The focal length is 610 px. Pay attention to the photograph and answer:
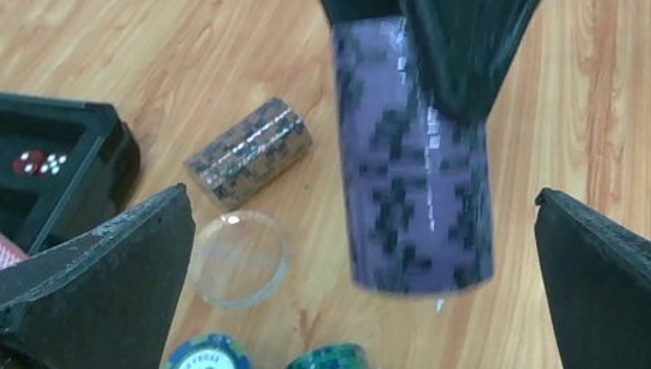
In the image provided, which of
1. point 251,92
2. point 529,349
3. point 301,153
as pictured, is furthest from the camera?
point 251,92

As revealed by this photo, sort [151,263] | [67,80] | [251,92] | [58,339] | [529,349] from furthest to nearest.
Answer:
[67,80]
[251,92]
[529,349]
[151,263]
[58,339]

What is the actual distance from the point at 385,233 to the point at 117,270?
0.216ft

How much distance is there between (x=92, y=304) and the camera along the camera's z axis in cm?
9.8

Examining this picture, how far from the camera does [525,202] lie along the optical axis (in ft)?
1.135

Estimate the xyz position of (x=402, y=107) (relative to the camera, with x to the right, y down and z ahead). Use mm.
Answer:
(18, -18, 142)

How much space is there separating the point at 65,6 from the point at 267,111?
0.921 feet

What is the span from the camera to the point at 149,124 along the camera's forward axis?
1.446ft

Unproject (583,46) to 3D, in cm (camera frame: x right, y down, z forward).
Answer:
(17.7, -9.4, 40.1)

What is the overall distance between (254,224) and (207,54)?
16.5 centimetres

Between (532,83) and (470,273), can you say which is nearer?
(470,273)

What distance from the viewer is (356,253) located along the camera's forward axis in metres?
0.160

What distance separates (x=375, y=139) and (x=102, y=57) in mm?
403

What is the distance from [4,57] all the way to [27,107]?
154 mm

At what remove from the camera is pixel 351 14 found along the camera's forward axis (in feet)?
0.553

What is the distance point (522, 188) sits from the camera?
13.86 inches

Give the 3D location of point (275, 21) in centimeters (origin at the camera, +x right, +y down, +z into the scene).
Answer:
(-3.9, -12.8, 47.6)

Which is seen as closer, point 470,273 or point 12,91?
point 470,273

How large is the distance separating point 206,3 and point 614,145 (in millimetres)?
336

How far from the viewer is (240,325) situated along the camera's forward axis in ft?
1.121

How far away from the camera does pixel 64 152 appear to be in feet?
1.280

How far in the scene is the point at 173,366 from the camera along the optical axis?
0.874 feet

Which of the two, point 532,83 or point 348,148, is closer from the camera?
point 348,148
